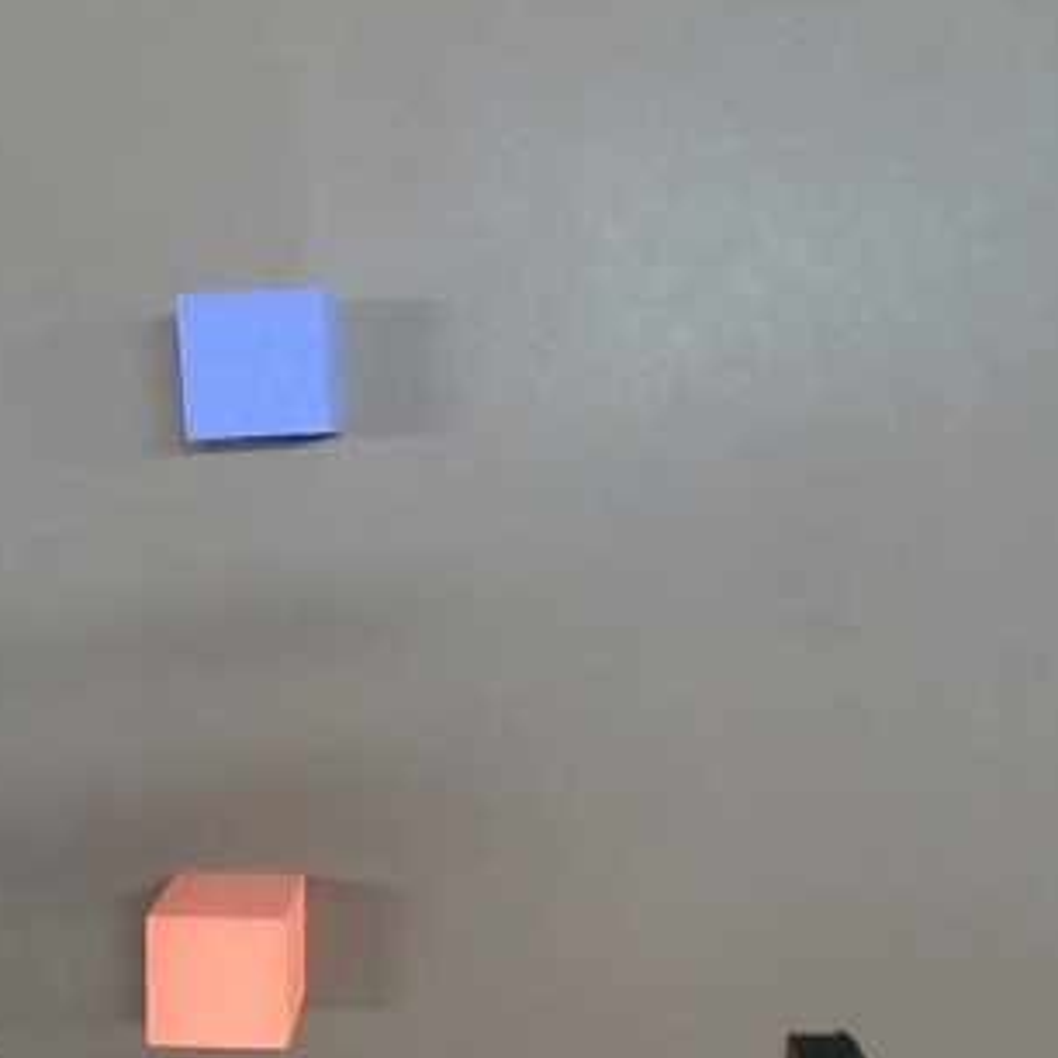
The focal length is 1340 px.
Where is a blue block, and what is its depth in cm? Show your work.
Location: (254, 344)
Edges: (180, 369), (332, 360)
Span in pixels = √((332 − 180)² + (369 − 360)²) = 152 px
Actual span ≈ 6.2 cm
Distance = focal length × actual span / span in pixels = 1340 × 6.2 / 152 = 54.7 cm
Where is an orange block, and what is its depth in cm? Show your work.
Location: (223, 935)
Edges: (221, 1045), (228, 872)
Span in pixels = √((228 − 221)² + (1045 − 872)²) = 173 px
Actual span ≈ 7.6 cm
Distance = focal length × actual span / span in pixels = 1340 × 7.6 / 173 = 58.9 cm
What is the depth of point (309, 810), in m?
0.629
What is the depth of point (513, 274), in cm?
59.7
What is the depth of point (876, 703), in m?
0.621
